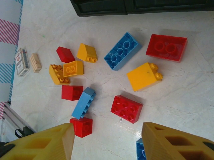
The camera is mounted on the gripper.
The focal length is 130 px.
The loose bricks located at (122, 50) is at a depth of 23.6 centimeters.
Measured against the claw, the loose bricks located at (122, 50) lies right.
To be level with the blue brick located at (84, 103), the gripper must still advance 15.0 centimeters.
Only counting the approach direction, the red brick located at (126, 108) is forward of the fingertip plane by 11.1 centimeters.
